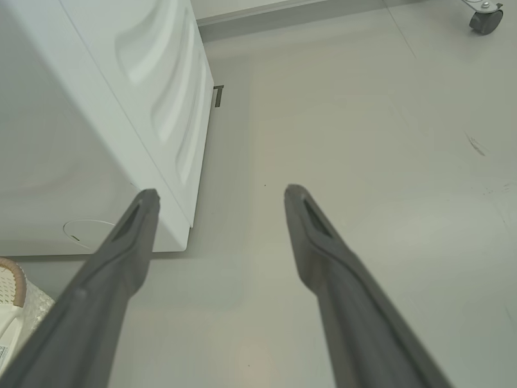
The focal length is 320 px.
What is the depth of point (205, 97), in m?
0.63
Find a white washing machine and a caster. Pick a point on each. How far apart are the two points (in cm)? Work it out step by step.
White washing machine: pixel (8, 36), depth ≈ 21.7 cm
Caster: pixel (484, 22), depth ≈ 64.4 cm
Gap in the image plane ≈ 72.1 cm
Depth gap = 64.4 − 21.7 = 42.7 cm
Total distance = √(gap in the image plane² + depth gap²) = √(72.1² + 42.7²) = 83.8 cm
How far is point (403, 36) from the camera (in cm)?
71.8
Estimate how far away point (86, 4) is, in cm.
27.9
